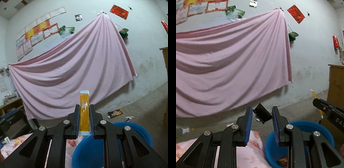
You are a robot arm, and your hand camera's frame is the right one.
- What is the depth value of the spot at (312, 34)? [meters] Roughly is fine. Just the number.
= 1.36
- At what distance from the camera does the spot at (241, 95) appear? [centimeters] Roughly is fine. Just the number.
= 99
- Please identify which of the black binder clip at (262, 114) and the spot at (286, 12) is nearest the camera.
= black binder clip at (262, 114)
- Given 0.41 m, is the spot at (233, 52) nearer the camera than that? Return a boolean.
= False
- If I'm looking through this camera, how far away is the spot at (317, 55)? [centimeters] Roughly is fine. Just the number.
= 149
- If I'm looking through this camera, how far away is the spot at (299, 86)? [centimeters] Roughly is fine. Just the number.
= 143
